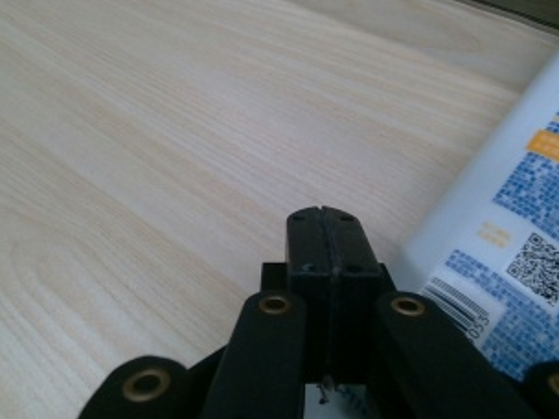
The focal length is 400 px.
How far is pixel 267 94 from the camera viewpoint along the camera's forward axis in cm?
16.6

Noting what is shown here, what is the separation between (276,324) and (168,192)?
101 millimetres

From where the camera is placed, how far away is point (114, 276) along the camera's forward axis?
0.143 metres

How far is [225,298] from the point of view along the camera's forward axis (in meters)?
0.134

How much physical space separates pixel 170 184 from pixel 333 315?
0.327 ft

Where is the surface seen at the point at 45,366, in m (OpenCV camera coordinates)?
(-0.079, 0.053, 0.133)

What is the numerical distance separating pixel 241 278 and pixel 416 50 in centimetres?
11.6

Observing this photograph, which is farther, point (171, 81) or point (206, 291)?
point (171, 81)

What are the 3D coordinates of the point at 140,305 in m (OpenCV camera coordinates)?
(-0.048, 0.033, 0.137)

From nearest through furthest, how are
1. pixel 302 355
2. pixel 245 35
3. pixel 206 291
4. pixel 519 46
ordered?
pixel 302 355 < pixel 206 291 < pixel 519 46 < pixel 245 35

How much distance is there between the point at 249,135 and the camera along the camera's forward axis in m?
0.159

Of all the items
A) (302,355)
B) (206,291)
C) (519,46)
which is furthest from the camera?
(519,46)

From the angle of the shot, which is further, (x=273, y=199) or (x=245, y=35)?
(x=245, y=35)

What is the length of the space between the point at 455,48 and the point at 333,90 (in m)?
0.052

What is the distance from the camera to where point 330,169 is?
0.148 metres

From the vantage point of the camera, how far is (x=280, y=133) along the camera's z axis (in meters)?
0.157

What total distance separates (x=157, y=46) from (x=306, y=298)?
0.158 metres

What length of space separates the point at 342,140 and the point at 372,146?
1.1 centimetres

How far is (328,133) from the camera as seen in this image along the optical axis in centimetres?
15.4

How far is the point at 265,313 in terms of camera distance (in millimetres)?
69

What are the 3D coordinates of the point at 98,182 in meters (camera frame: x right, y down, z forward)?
(-0.073, -0.011, 0.160)

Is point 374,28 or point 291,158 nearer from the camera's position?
point 291,158

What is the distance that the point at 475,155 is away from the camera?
0.129m
